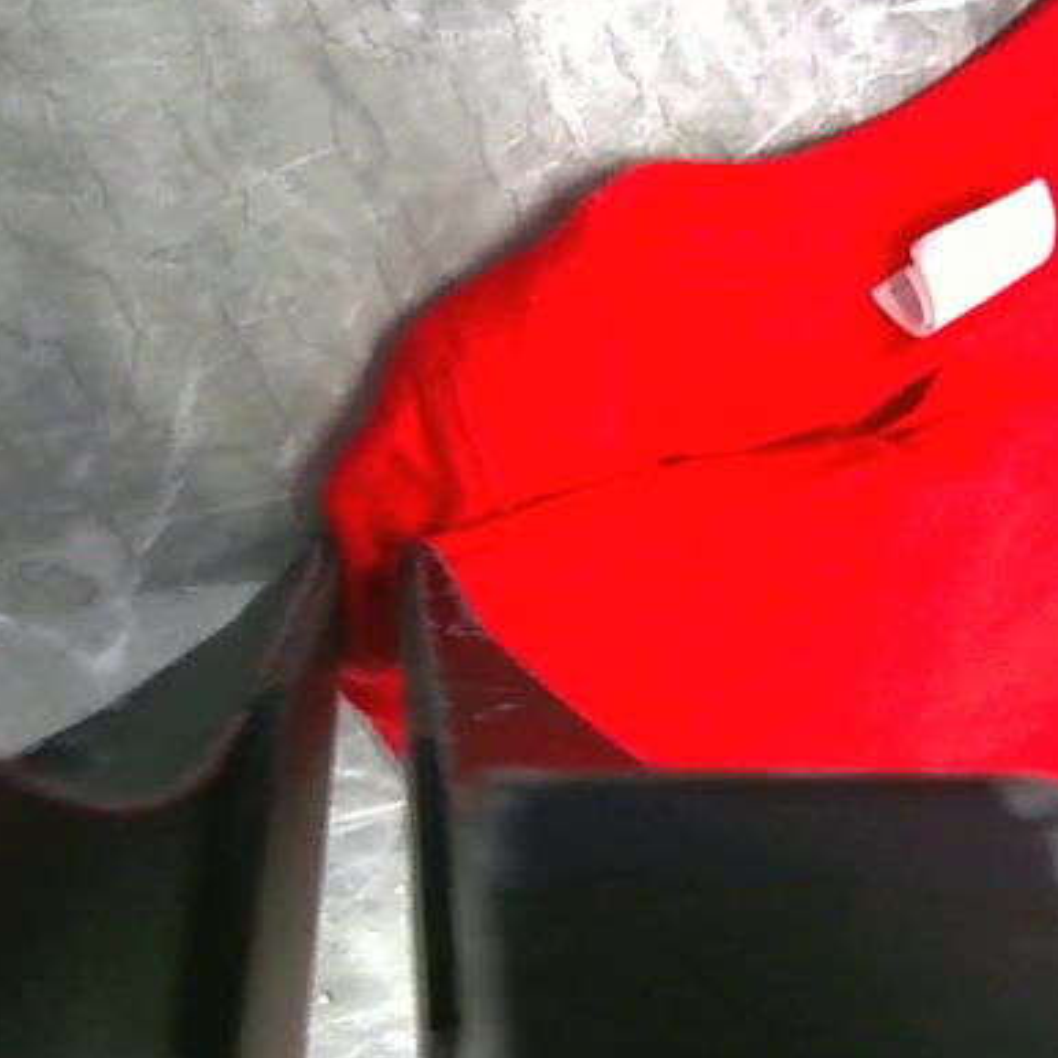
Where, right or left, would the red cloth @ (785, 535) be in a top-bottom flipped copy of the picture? right
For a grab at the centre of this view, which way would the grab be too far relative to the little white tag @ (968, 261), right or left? left
